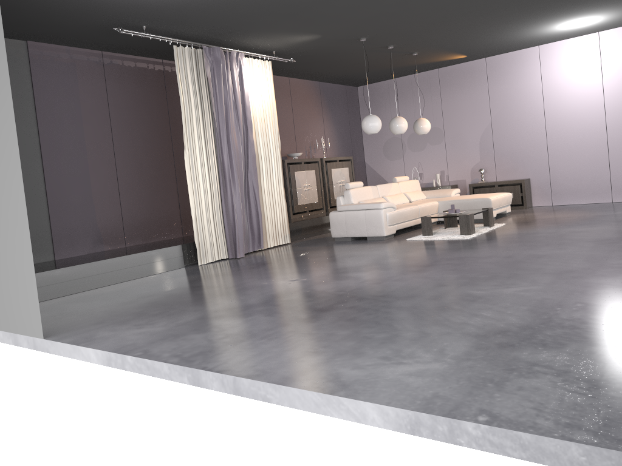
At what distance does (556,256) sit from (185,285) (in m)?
3.64

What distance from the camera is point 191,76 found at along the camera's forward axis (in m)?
7.02

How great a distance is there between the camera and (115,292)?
5.61 meters

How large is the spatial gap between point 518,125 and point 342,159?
347 cm

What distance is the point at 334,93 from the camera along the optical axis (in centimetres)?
1169

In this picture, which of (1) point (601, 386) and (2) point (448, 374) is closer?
(1) point (601, 386)

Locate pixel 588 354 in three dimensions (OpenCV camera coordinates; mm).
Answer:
(1284, 683, 2487)

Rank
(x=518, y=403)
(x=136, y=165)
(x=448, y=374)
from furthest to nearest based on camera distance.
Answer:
(x=136, y=165), (x=448, y=374), (x=518, y=403)

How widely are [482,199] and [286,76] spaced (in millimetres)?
4415

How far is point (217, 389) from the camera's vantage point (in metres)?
2.78

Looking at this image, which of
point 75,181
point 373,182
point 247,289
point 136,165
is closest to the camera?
point 247,289

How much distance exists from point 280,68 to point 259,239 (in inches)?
137

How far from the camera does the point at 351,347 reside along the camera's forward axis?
2.95m

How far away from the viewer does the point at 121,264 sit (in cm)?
626

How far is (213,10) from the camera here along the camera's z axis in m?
6.15

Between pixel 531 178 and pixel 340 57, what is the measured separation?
4.36m

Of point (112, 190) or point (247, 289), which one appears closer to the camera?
point (247, 289)

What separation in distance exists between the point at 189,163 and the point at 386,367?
4.95 metres

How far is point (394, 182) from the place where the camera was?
9502mm

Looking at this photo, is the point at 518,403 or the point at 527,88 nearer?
the point at 518,403

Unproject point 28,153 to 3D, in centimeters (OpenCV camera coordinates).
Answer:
(-341, -64, 649)

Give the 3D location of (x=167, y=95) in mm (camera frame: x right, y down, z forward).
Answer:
(-2176, -1682, 8151)

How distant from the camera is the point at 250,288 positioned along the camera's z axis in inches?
197
